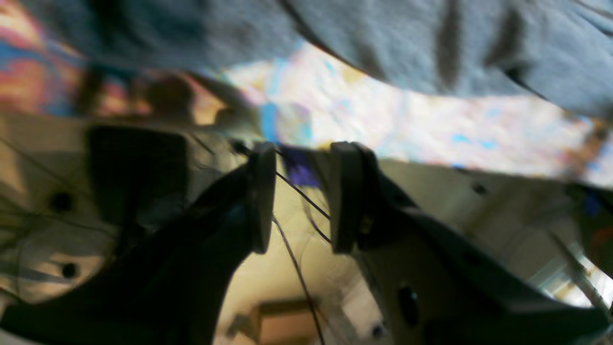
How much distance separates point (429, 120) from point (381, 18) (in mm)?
78

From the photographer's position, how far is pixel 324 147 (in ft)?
0.516

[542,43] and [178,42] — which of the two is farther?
[542,43]

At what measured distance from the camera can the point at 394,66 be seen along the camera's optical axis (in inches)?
5.61

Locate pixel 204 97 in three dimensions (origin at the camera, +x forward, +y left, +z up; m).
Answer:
(0.118, 0.049, 0.036)

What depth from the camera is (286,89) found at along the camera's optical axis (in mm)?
129

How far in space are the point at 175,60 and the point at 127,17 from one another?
0.020m

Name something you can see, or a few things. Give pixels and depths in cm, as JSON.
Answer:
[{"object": "t-shirt", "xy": [431, 43], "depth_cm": 14.3}]

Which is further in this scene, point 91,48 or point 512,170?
point 512,170

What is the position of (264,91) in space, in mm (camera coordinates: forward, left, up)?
(126, 23, 40)

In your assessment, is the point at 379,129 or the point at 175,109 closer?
the point at 175,109

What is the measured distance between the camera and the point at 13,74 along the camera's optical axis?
91 millimetres

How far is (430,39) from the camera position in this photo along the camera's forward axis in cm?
14.2

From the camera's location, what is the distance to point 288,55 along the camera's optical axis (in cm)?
12.0

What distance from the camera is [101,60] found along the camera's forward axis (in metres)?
0.098

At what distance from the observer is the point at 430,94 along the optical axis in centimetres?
16.2

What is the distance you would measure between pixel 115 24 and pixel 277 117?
73 millimetres

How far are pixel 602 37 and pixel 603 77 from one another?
0.139 feet
